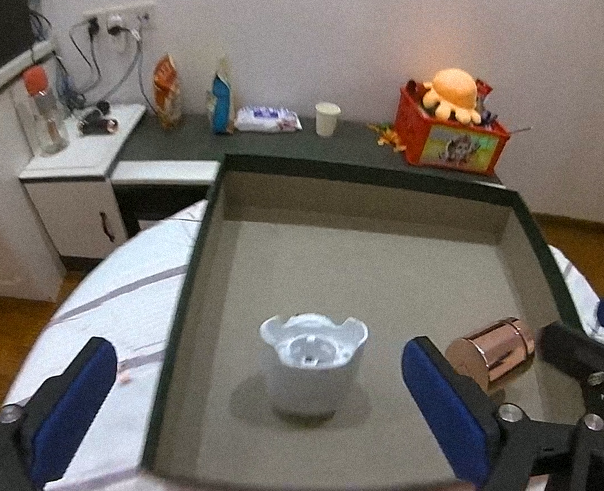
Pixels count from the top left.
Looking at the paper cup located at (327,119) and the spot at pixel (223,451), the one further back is the paper cup located at (327,119).
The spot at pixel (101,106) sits 0.916 m from the camera.
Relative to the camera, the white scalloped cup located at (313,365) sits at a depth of 0.162 m.
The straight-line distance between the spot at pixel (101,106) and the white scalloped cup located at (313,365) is 1.113 m.
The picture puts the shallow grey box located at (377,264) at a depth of 0.280 m.
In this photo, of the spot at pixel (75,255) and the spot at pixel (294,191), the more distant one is the spot at pixel (75,255).
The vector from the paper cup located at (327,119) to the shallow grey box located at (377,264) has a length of 0.800 m.
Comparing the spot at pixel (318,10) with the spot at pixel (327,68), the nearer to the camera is the spot at pixel (318,10).
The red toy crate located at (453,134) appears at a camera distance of 0.905 m.
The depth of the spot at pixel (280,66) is 0.965 m.
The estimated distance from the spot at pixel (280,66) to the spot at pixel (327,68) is 0.148 m.
